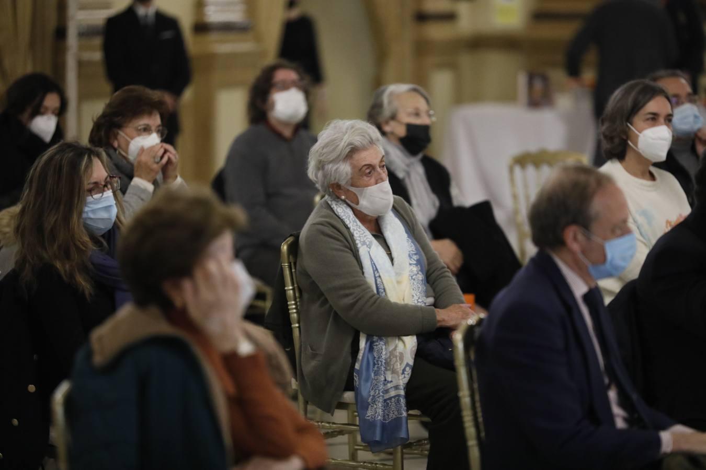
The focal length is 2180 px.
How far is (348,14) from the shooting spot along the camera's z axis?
19.0m

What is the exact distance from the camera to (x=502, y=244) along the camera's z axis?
8.45 m

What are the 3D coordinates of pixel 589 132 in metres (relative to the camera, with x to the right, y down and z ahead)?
(1.64, -0.71, 15.15)

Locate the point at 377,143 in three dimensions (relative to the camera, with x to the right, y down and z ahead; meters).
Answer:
(0.07, -0.28, 6.66)

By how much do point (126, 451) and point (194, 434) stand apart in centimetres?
12

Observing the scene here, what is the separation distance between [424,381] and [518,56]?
12.4 m

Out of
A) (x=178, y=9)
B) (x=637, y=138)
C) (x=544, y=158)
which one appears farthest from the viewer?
(x=178, y=9)

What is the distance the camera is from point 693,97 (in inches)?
363

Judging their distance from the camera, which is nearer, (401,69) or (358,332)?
(358,332)

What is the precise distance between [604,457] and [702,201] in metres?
1.09

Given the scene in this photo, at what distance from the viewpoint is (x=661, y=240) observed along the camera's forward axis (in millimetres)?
5457

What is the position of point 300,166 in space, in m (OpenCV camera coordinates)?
(-0.23, -0.31, 9.74)

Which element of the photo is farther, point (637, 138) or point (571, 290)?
point (637, 138)

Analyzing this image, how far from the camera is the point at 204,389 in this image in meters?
3.81

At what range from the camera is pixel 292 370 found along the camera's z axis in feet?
21.9

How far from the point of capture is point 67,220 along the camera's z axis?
5820 mm

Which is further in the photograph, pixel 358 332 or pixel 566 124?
pixel 566 124

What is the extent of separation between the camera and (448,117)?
57.4ft

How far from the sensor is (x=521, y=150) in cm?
1523

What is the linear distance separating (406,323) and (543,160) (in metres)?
4.70

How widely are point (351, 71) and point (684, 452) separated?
14329mm

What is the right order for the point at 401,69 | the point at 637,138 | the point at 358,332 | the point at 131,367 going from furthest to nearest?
the point at 401,69
the point at 637,138
the point at 358,332
the point at 131,367

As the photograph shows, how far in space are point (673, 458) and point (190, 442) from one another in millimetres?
1388
